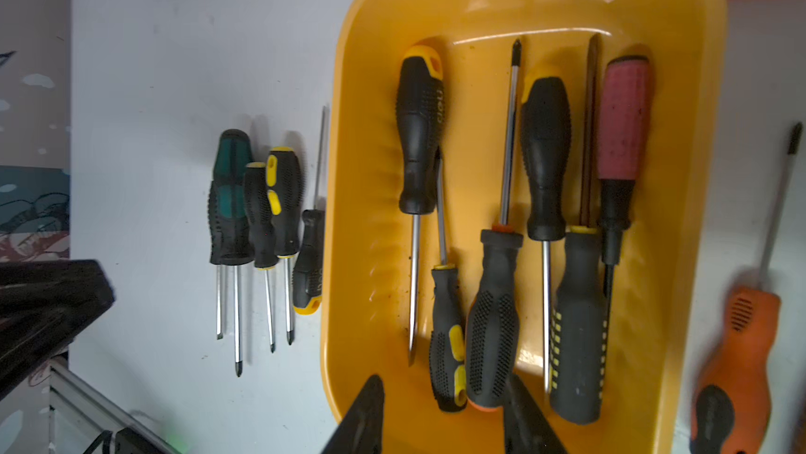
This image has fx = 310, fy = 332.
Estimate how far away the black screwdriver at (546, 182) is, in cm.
16.2
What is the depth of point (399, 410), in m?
0.19
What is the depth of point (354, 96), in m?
0.17
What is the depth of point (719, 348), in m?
0.16
